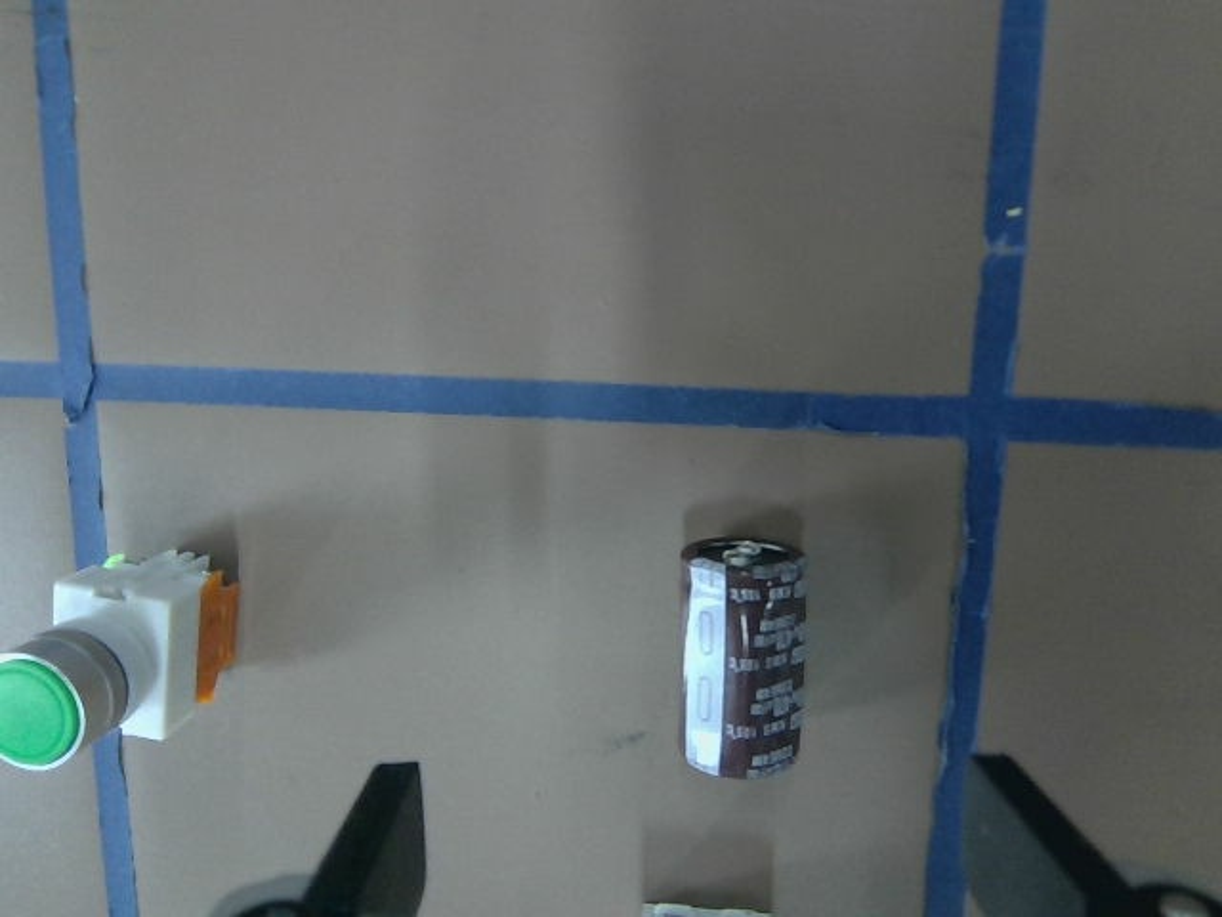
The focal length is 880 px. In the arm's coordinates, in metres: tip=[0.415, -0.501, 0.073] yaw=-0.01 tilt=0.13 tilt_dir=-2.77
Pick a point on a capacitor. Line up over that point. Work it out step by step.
Capacitor: at (745, 583)
Spot straight below the gripper: (693, 682)
Error right in the picture ≈ 0.012 m
Error up in the picture ≈ 0.024 m
Picture right, in the arm's axes = (cos(yaw), sin(yaw)) = (cos(-0.01), sin(-0.01)) = (1.000, -0.010)
Picture up, in the arm's axes = (-sin(yaw), cos(yaw)) = (0.010, 1.000)
Move = error right * picture right + error up * picture up = 0.012 * (1.000, -0.010) + 0.024 * (0.010, 1.000) = (0.012, 0.024) m
Target = tip + move = (0.415, -0.501) + (0.012, 0.024) = (0.427, -0.477) m
Distance to move = sqrt(0.012^2 + 0.024^2) = 0.027 m
Already lined up (within 0.02 m)? 0.027 >= 0.02, so no
